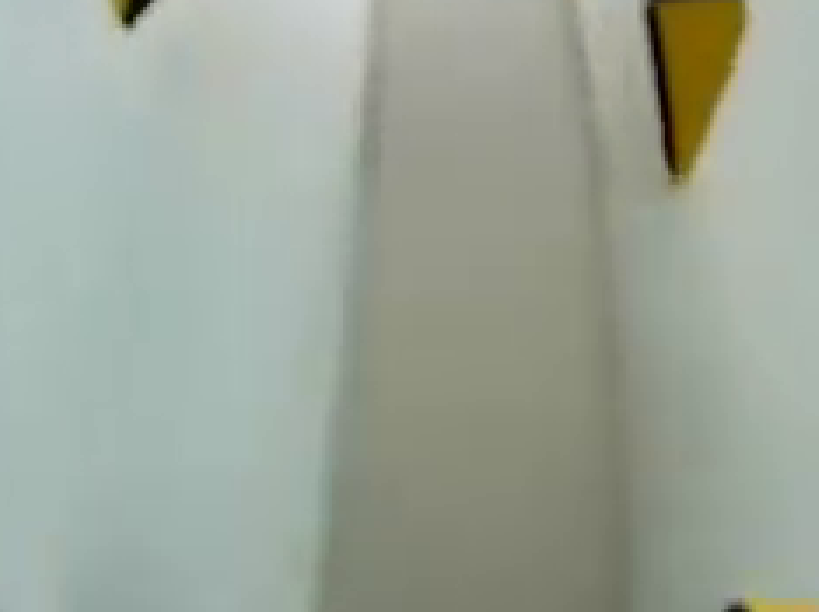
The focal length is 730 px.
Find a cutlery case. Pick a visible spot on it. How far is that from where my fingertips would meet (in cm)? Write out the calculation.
Where the fingertips would meet: pixel (353, 575), depth ≈ 12.4 cm
Cutlery case: pixel (460, 449), depth ≈ 15.3 cm
Ahead = object depth - fingertip depth = 15.3 - 12.4 = 2.9 cm
Right of the fingertips ≈ 2.2 cm
Down from the fingertips ≈ -1.7 cm
Straight-line distance = √(ahead² + right² + down²) = √(2.9² + 2.2² + (-1.7)²) = 4.0 cm
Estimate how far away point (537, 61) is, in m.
0.18
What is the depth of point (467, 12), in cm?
18.8
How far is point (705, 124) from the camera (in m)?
0.15
